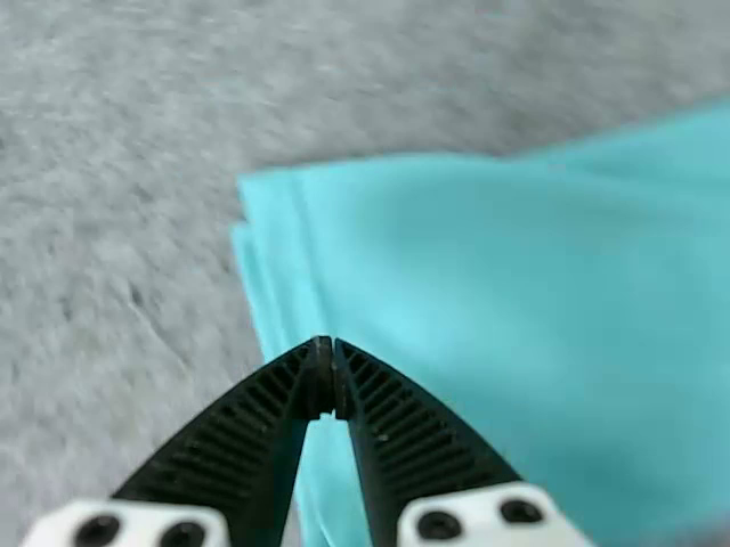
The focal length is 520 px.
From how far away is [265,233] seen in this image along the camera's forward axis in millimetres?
183

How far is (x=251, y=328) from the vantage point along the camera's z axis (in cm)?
18.5

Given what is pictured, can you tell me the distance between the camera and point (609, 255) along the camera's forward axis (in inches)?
7.12

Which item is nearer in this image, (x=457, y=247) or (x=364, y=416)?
(x=364, y=416)

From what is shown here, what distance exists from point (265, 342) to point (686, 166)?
0.519ft

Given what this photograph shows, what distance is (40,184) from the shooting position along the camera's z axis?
185 millimetres

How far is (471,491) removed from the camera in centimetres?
7.9

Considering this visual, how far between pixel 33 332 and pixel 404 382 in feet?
0.479

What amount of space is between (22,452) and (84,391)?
3.3 centimetres

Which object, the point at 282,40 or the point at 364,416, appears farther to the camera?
the point at 282,40

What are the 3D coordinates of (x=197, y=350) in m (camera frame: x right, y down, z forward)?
(-0.054, 0.030, 0.185)

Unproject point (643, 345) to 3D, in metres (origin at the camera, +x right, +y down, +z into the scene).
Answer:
(0.103, 0.027, 0.182)

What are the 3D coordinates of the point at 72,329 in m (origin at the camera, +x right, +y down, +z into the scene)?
(-0.099, 0.022, 0.186)

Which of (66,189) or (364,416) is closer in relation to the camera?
(364,416)

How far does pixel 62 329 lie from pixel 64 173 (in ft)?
0.182

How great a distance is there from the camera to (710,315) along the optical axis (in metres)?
0.182

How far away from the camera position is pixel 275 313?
184 mm

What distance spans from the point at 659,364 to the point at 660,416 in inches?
0.73

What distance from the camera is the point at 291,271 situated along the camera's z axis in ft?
0.601

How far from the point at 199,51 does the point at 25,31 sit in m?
0.063

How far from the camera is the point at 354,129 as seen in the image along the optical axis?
0.182 m
